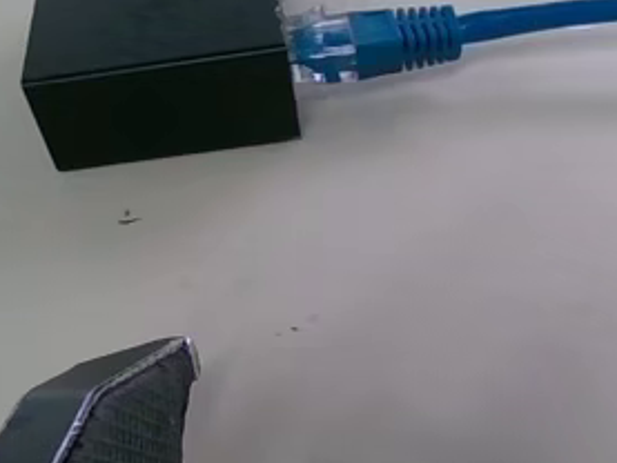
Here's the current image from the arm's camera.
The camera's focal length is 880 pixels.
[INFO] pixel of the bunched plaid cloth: no bunched plaid cloth in this image
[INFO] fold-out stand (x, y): not in this picture
[INFO] pixel (72, 410) depth (cm): 7.2
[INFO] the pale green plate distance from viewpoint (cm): not found
